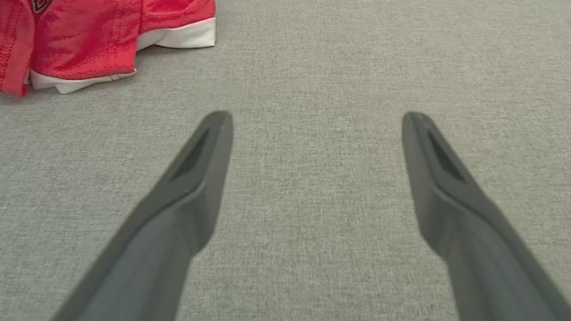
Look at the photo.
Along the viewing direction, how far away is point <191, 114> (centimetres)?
25.4 cm
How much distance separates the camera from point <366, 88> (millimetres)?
268 mm
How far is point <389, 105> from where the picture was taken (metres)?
0.256 m
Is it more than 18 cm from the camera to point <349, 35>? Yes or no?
yes
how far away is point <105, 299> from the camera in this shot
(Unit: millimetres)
68 mm
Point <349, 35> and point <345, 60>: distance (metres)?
0.036 m
